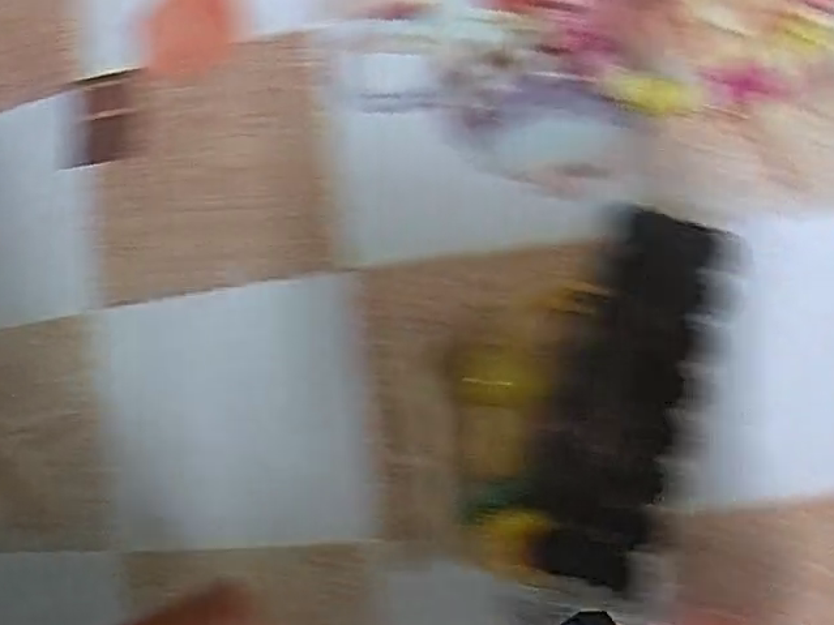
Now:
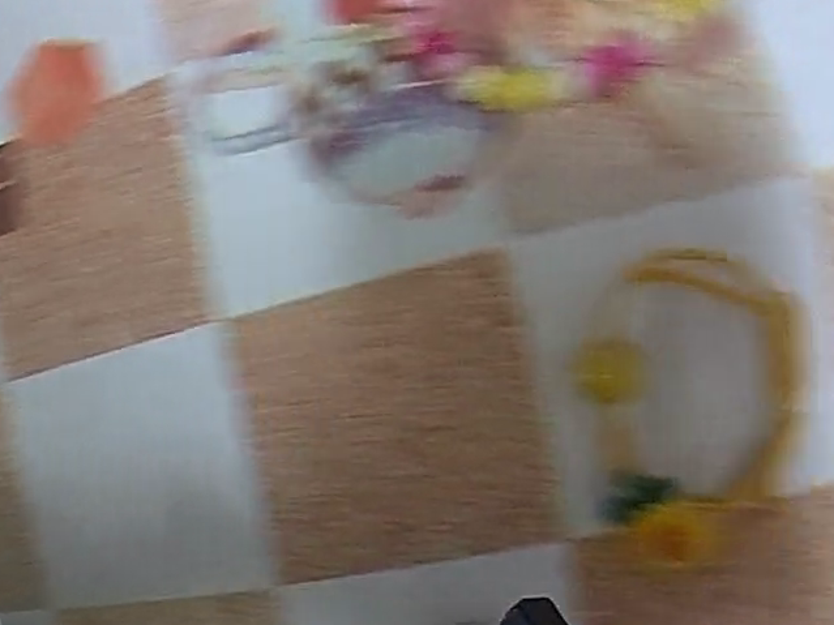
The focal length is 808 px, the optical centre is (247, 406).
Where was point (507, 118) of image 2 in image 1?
[641, 119]
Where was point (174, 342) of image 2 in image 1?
[293, 286]
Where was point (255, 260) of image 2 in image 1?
[387, 215]
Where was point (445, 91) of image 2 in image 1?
[589, 87]
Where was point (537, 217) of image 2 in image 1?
[660, 213]
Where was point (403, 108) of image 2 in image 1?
[548, 95]
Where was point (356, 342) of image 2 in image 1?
[482, 306]
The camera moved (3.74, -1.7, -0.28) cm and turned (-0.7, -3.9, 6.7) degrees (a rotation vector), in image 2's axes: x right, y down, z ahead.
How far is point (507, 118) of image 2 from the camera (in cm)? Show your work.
Same point in image 1: (641, 119)
Lens distortion: too large to triangulate
Depth ≈ 15.5 cm
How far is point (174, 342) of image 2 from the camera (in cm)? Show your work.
Same point in image 1: (293, 286)
Lens distortion: small
With the camera's turn undone = (293, 286) rotated by (0.7, 3.9, -6.7) degrees = (333, 267)
Parallax in x = 333 − 174 = 159 px
Pixels from centre = 333 − 247 = 86 px
Depth = (focal length × move right − pixels from centre × move ahead) / parallax = (808 × 3.74 − 86 × (-0.28)) / 159 = (3021.92 − (-24.08)) / 159 = 3046 / 159 = 19.2 cm
